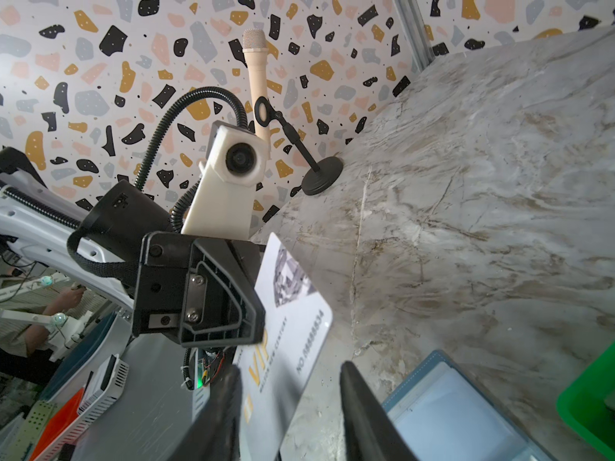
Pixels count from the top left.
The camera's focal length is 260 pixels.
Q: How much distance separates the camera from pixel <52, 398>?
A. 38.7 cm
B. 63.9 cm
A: B. 63.9 cm
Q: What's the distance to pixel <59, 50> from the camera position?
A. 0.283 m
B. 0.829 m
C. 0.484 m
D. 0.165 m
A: C. 0.484 m
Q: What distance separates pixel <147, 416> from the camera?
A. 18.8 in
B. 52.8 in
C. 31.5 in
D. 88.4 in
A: A. 18.8 in
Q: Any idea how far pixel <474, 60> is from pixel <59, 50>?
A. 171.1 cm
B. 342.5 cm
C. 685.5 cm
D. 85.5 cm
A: D. 85.5 cm
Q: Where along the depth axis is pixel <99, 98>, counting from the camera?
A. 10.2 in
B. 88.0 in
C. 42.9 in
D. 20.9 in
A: D. 20.9 in
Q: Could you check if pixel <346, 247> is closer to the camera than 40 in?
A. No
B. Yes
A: B. Yes
